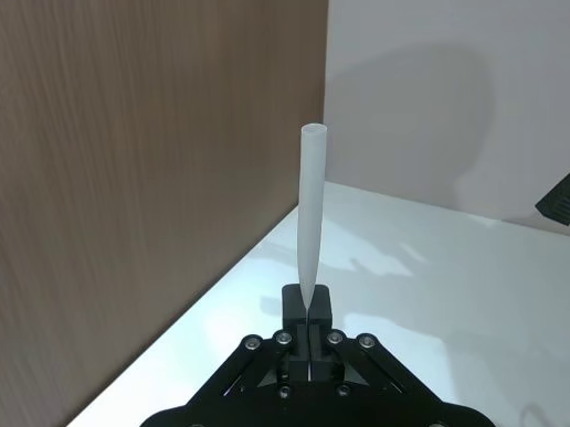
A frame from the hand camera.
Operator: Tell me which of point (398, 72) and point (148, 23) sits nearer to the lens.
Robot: Should be point (148, 23).
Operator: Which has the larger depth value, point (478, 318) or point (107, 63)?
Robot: Point (478, 318) is further away.
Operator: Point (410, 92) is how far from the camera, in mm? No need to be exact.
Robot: Maybe 676 mm.
